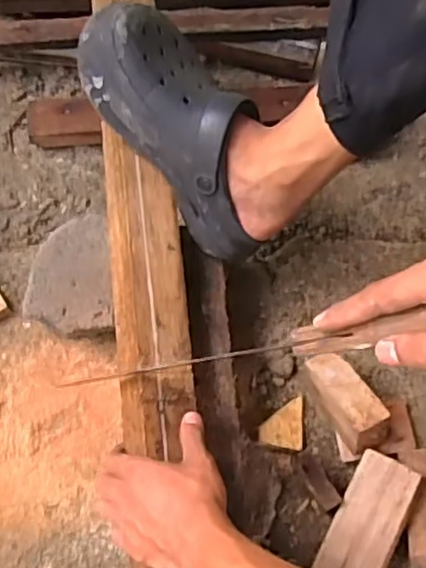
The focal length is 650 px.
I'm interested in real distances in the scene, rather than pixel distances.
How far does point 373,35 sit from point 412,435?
16.70 inches

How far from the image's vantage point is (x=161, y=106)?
0.58 m

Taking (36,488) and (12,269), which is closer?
(36,488)

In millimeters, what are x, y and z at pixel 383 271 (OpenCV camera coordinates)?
(207, -15, 819)

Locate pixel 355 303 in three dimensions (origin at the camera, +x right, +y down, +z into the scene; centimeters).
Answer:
(8.0, 1.1, 38.0)

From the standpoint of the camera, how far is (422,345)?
362mm

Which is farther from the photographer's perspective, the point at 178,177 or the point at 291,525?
the point at 291,525

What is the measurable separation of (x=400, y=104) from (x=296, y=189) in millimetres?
121

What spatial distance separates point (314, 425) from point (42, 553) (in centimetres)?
33.0

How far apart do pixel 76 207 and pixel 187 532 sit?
19.68 inches

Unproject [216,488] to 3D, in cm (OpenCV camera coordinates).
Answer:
(0.2, 16.0, 51.0)

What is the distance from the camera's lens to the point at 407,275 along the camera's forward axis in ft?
1.18

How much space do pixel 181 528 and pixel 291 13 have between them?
2.179 feet

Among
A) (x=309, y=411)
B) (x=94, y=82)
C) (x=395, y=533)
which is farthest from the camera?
(x=309, y=411)

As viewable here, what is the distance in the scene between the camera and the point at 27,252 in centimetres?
80.8

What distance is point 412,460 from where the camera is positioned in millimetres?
707

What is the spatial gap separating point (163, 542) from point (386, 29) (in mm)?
426

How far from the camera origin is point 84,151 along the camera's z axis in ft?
2.84

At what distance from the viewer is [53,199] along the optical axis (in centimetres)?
85.1

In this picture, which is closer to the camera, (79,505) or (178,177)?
(178,177)

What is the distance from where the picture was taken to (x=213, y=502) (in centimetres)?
48.3

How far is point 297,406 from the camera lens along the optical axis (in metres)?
0.75

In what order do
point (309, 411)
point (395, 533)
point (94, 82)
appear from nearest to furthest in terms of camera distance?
1. point (94, 82)
2. point (395, 533)
3. point (309, 411)
